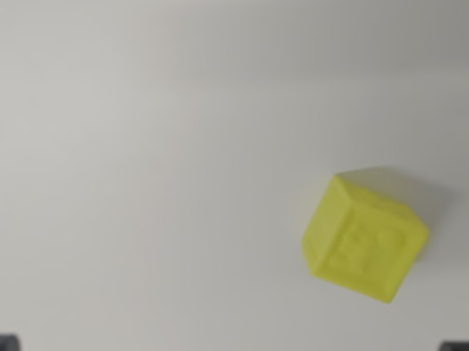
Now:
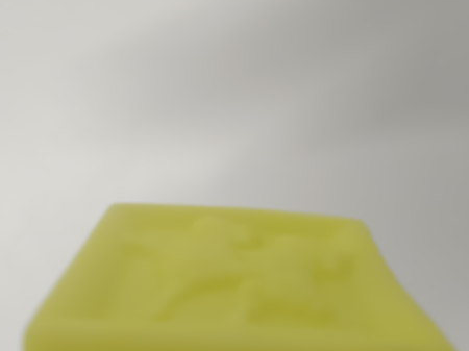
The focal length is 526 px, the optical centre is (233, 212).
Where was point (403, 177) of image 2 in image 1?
[459, 258]
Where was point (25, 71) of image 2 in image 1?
[242, 109]
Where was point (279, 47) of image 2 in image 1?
[415, 150]
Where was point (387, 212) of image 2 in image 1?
[440, 277]
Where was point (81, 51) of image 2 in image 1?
[286, 109]
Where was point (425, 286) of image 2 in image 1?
[444, 333]
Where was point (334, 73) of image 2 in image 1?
[442, 178]
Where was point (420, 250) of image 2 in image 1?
[451, 308]
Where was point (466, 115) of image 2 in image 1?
out of view
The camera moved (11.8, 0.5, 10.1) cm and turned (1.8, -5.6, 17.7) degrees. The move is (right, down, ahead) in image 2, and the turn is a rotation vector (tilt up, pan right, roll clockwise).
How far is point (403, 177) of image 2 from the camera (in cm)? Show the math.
Match in image 1: (459, 258)
Lens distortion: small
Corrected for the turn = (459, 258) rotated by (-1.8, 5.6, -17.7) degrees = (528, 194)
Shift in x = 528 - 403 = 125 px
Pixels from centre = 528 - 233 = 295 px
Depth = (focal length * move right - pixels from centre * move ahead) / shift = (526 * 11.8 - 295 * 10.1) / 125 = (6206.8 - 2979.5) / 125 = 3227.3 / 125 = 25.8 cm
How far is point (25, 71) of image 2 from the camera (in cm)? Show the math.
Match in image 1: (242, 109)
Lens distortion: small
Corrected for the turn = (242, 109) rotated by (-1.8, 5.6, -17.7) degrees = (263, 120)
Shift in x = 263 - 25 = 238 px
Pixels from centre = 263 - 233 = 30 px
Depth = (focal length * move right - pixels from centre * move ahead) / shift = (526 * 11.8 - 30 * 10.1) / 238 = (6206.8 - 303) / 238 = 5903.8 / 238 = 24.8 cm
